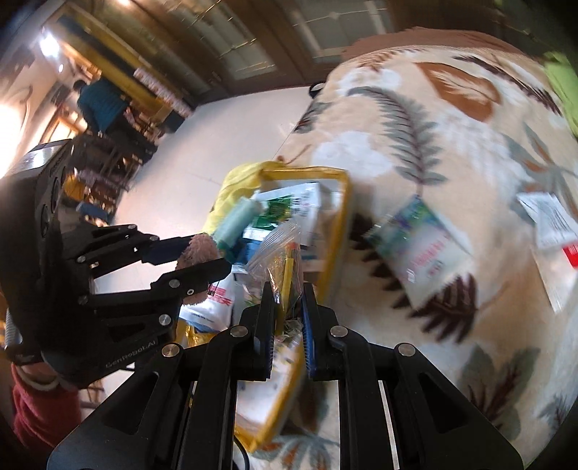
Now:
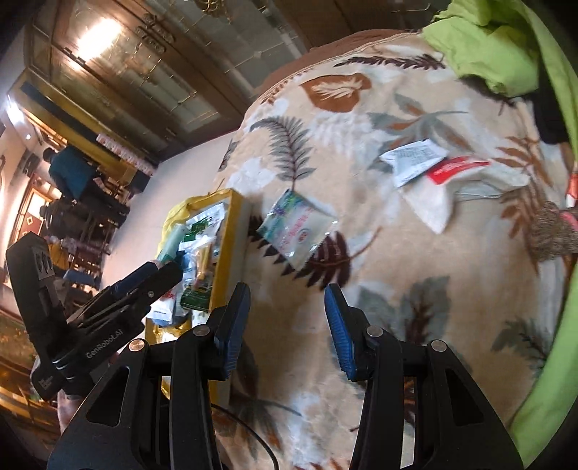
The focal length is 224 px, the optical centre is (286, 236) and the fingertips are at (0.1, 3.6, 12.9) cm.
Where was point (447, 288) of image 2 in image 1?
[535, 360]
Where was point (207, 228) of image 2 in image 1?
[294, 215]
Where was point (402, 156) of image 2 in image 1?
[541, 210]
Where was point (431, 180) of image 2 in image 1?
[566, 257]
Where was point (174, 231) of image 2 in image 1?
[239, 208]
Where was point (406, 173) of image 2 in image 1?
[548, 236]
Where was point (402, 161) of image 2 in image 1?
[543, 218]
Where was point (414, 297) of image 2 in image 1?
[511, 364]
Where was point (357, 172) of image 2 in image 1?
[496, 207]
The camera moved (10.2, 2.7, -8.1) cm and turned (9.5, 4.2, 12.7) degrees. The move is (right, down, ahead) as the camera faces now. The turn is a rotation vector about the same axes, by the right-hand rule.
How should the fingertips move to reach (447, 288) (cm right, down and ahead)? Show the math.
In image 1: (535, 360)
Lens distortion: too large to triangulate
Depth by eye: about 15.6 cm
Right of the camera: about 14.3 cm
Down from the camera: about 4.6 cm
Offset = (right, down, depth) - fingertips = (14.3, 4.6, 15.6) - (0.1, 3.6, 12.9) = (14.2, 1.0, 2.7) cm
Is that point where the fingertips would close? no
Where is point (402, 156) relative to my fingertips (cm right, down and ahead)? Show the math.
In image 1: (541, 210)
Lens distortion: too large to triangulate
Depth by eye: about 20.5 cm
Right of the camera: about 12.4 cm
Down from the camera: about -8.6 cm
Offset = (right, down, depth) - fingertips = (12.4, -8.6, 20.5) - (0.1, 3.6, 12.9) = (12.3, -12.2, 7.6) cm
Is that point where the fingertips would close? no
